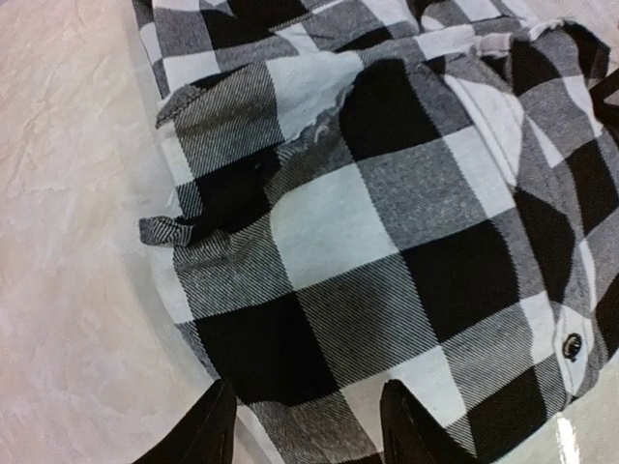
Q1. With depth held fixed, what translation aligns the gripper with the black-and-white checked cloth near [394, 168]? Round it. Answer in a sentence.
A1. That's 0.03 m right and 0.06 m up.

Q2. How far is it, along the gripper's heading, from the fingertips to the black-and-white checked cloth? Round it. Tell me briefly.
A2. Around 0.06 m to go.

